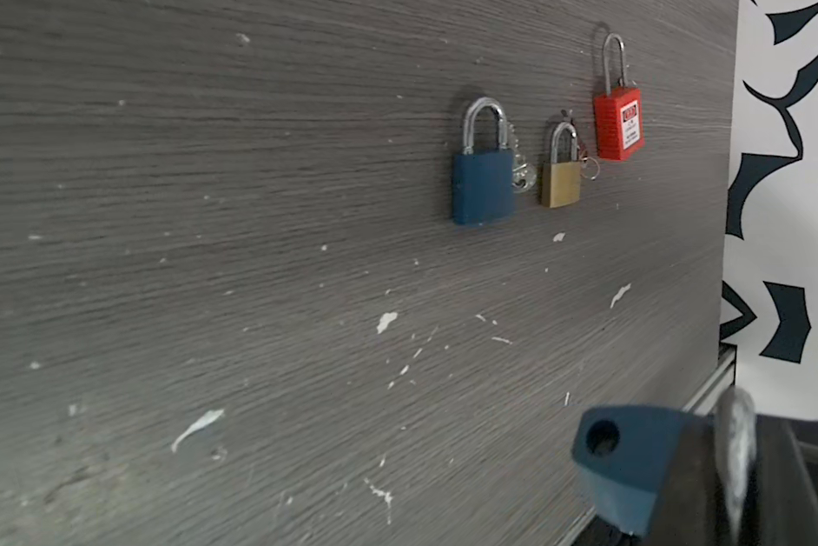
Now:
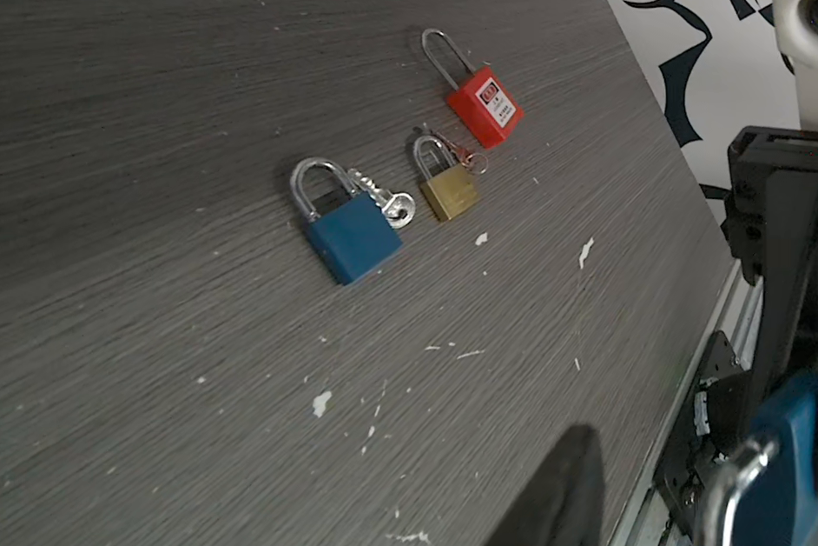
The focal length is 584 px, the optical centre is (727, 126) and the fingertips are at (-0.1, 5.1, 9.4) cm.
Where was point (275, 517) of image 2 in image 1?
[304, 409]
